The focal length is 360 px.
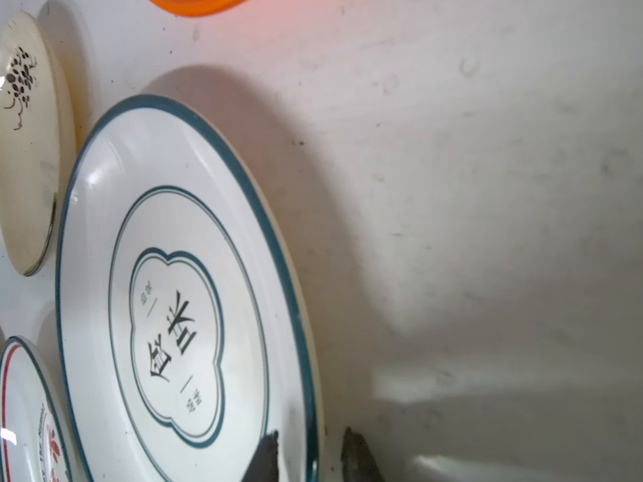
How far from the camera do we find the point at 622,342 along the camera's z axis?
62mm

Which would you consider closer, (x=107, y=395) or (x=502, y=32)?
(x=502, y=32)

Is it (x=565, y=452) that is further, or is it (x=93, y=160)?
(x=93, y=160)

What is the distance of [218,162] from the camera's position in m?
0.099

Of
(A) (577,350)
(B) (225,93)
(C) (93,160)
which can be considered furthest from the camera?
(C) (93,160)

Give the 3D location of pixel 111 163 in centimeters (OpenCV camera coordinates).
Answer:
(-9.0, -3.1, 14.9)

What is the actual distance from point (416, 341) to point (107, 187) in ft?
0.477

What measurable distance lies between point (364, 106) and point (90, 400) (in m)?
0.194

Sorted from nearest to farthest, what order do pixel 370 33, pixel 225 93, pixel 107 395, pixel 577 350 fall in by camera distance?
pixel 577 350 → pixel 370 33 → pixel 225 93 → pixel 107 395

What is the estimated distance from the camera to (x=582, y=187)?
0.064 metres

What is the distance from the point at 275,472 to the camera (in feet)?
0.259

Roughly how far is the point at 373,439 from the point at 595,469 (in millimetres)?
47

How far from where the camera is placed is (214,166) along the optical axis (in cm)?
10.6

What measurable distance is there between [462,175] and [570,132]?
1.9 centimetres

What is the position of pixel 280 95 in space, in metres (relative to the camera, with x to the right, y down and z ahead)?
(-0.012, -0.040, 0.105)

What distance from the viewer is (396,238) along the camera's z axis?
0.281 ft

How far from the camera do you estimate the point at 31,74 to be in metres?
0.242

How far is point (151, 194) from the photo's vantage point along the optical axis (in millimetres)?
143

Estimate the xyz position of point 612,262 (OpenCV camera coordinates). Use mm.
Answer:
(49, 4, 62)

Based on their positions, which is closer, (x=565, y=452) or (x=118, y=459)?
(x=565, y=452)

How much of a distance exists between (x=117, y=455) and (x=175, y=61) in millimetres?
172

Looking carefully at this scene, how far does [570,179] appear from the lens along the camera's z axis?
0.214 feet

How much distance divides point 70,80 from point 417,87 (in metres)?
0.225
